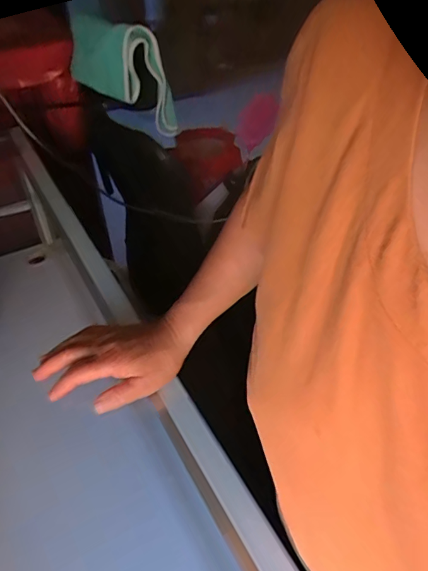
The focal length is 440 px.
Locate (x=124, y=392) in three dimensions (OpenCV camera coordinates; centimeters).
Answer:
(-8.8, 10.4, 43.0)

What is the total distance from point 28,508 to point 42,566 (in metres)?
0.105

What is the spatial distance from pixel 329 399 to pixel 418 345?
0.068m

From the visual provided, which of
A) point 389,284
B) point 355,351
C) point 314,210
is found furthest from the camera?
point 314,210

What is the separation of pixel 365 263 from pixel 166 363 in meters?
0.271

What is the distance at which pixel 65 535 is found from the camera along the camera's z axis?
0.838 meters

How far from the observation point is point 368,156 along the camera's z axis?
0.229 meters

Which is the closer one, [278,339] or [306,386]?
[306,386]

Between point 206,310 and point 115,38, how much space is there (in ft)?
2.243

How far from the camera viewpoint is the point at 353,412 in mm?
241

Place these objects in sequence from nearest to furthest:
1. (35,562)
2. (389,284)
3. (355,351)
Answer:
(389,284), (355,351), (35,562)

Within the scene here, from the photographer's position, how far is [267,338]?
30.7cm

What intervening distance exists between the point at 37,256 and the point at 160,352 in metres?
0.737

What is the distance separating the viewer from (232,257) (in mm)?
454

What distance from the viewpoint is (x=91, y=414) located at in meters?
0.920

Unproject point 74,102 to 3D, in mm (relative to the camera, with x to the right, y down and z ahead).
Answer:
(-312, -407, 981)

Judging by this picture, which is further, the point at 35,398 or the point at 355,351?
the point at 35,398

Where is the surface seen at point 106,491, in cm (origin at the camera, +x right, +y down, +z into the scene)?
(-21.7, 41.5, 88.9)

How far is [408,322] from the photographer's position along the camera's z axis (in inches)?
8.19

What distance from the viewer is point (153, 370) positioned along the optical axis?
1.440 feet

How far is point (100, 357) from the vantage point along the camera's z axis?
43.3 cm

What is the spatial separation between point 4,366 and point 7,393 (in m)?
0.055

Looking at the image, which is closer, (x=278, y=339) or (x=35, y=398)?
(x=278, y=339)
